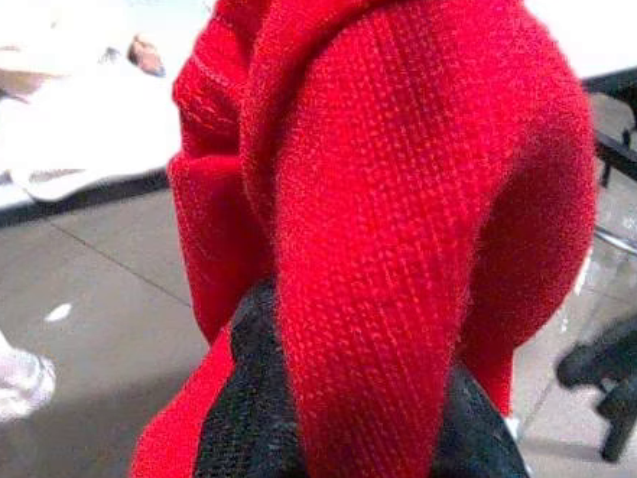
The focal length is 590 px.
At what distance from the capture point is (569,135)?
6.2 centimetres

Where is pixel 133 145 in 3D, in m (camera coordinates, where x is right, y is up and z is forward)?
(-0.129, 0.065, 0.405)

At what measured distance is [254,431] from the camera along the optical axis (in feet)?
0.20

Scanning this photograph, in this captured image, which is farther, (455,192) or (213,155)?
(213,155)

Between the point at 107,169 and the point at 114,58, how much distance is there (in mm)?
151

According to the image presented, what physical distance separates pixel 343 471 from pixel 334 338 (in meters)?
0.01

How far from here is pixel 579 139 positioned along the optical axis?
0.06 m

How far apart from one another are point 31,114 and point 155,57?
0.464 ft

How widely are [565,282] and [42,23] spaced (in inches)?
20.31

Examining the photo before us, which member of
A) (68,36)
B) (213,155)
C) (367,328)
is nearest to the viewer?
(367,328)

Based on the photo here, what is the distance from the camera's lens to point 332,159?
5.6cm

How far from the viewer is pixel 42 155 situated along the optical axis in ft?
1.28

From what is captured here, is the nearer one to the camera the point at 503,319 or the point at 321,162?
the point at 321,162

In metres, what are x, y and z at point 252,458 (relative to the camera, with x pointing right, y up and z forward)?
(-0.007, -0.022, 0.059)

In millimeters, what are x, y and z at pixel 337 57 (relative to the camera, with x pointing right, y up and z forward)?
(2, 17, 56)

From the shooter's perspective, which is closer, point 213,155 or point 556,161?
point 556,161

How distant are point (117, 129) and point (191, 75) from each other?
344 mm

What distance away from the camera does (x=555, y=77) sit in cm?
5.8

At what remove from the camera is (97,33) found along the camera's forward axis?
51.9cm

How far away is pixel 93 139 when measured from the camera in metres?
0.41

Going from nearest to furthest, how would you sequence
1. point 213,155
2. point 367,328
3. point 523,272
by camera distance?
point 367,328, point 523,272, point 213,155

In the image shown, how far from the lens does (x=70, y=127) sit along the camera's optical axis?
0.42 m
